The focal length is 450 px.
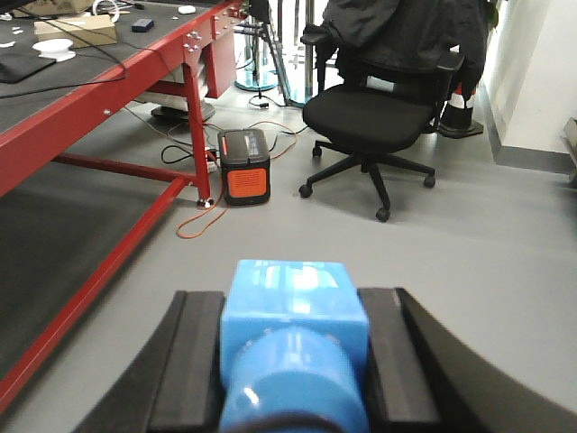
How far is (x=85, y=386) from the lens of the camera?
1.31 metres

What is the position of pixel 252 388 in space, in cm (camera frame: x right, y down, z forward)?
(-0.6, 3.3, 7.9)

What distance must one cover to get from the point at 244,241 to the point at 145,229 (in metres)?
0.39

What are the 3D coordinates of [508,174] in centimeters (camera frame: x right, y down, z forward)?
(107.6, -13.2, 218.1)

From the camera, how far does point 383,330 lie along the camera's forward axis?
96 millimetres

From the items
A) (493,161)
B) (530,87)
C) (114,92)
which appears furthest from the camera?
(493,161)

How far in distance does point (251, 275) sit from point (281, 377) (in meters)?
0.03

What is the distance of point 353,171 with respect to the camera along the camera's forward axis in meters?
2.22

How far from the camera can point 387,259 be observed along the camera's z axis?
5.654 feet

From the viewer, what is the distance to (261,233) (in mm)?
1848

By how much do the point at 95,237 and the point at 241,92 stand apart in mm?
1527

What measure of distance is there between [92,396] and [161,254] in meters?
0.59

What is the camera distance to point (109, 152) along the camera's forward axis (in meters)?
2.37

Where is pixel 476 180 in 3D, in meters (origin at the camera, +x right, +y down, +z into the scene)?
(0.908, -0.099, 2.143)

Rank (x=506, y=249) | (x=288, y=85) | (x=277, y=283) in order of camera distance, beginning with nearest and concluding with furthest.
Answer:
(x=277, y=283) < (x=506, y=249) < (x=288, y=85)

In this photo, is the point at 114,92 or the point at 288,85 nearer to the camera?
the point at 114,92

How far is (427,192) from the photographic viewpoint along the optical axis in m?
2.07

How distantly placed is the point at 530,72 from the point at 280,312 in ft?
7.36

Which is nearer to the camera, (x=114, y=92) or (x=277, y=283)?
(x=277, y=283)

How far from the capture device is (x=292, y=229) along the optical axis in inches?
73.50

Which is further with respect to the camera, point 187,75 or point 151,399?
point 187,75

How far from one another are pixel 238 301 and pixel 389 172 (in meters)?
2.19

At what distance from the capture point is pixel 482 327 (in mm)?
1470
